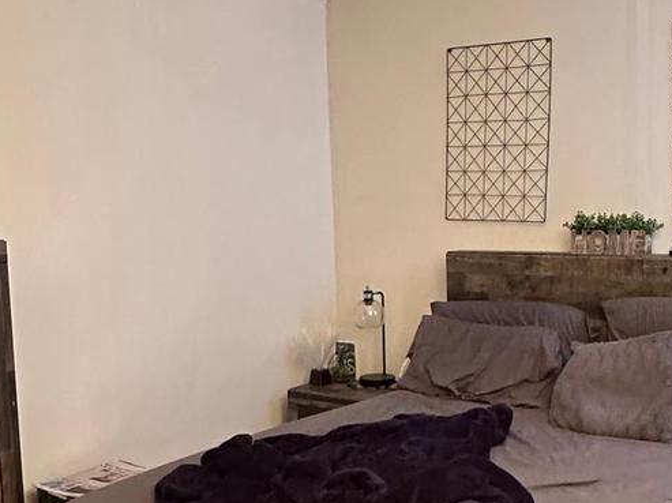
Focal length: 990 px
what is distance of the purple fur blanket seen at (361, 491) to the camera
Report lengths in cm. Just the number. 266.4
